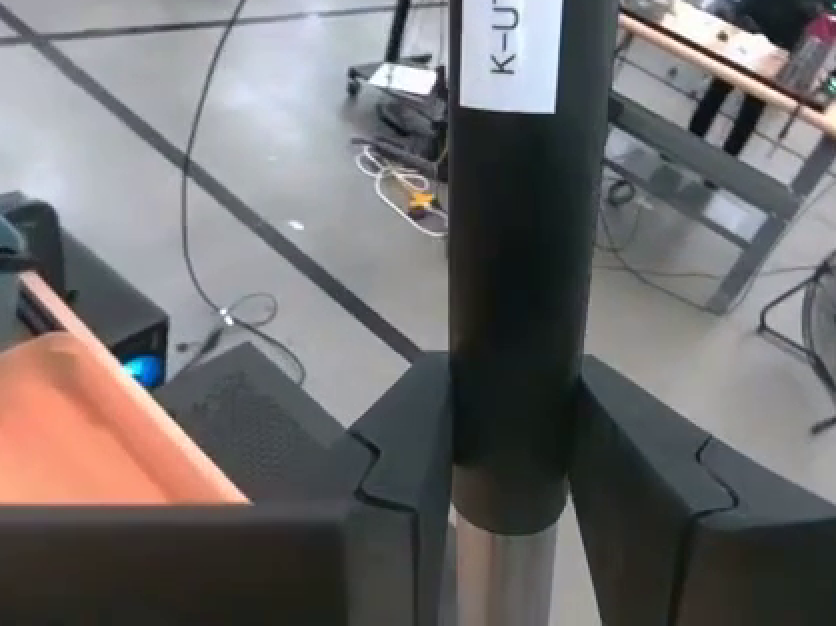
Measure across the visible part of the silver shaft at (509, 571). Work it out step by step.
Actual size ≈ 1.5 cm
Edge pixels: (459, 571), (553, 571)
Size in the image = 553 - 459 = 94 px
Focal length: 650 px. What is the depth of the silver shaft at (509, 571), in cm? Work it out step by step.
Depth = focal length * actual size / size in the image = 650 * 1.5 / 94 = 10.4 cm
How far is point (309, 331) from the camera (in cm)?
187.8
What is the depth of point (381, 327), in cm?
197.4
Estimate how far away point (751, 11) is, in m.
2.565
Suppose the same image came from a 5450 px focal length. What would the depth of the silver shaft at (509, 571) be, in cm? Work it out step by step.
Depth = focal length * actual size / size in the image = 5450 * 1.5 / 94 = 87.0 cm
